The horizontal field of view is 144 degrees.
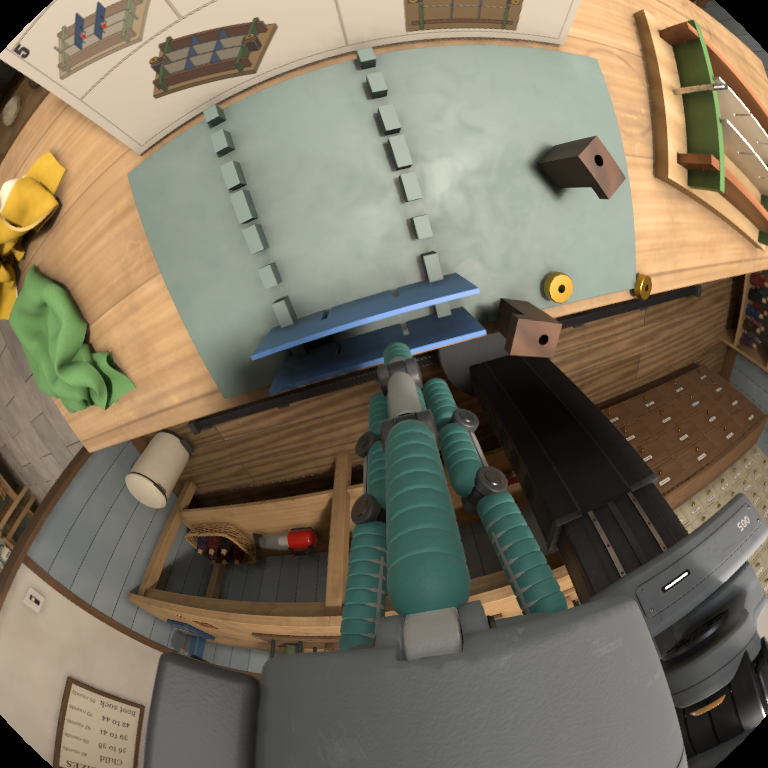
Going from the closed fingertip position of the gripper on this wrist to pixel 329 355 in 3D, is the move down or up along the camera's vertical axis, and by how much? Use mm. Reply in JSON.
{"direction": "up", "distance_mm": 29}

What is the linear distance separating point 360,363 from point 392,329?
5.6 cm

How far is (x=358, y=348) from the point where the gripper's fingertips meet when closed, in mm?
85

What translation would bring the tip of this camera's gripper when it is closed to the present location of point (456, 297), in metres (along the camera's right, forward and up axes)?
(0.036, 0.023, 0.064)

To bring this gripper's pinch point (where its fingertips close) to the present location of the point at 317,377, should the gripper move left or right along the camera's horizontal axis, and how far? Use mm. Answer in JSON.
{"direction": "left", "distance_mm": 63}

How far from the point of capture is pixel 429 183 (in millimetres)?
207

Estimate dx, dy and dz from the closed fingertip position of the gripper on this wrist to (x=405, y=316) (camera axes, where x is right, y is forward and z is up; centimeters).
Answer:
(0.6, 9.0, 6.5)

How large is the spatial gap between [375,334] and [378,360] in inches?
1.91

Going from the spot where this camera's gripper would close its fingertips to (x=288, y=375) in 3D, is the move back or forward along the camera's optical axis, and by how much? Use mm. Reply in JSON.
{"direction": "forward", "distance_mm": 66}

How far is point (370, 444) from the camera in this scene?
0.15 m

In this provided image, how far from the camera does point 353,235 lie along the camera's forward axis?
0.23 meters

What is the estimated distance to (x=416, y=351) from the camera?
218 millimetres

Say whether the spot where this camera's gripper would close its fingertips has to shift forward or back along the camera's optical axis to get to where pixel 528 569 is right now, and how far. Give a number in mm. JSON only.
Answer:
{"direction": "back", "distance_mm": 92}

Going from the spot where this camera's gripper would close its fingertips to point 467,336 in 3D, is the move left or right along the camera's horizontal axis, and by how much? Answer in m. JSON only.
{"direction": "right", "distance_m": 0.047}

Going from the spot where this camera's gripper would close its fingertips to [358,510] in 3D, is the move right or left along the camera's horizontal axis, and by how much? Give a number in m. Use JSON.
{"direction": "left", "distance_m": 0.024}

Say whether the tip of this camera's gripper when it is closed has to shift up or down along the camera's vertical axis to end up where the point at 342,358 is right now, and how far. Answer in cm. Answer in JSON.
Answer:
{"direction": "up", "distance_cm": 2.5}

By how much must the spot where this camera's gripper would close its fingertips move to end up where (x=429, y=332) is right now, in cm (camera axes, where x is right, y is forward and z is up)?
(2.2, 5.8, 4.5)

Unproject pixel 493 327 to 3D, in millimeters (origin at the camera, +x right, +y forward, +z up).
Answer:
(107, 283, 55)

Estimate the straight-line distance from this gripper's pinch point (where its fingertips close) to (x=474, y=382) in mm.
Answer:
824

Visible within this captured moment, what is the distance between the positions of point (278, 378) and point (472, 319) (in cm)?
16.5
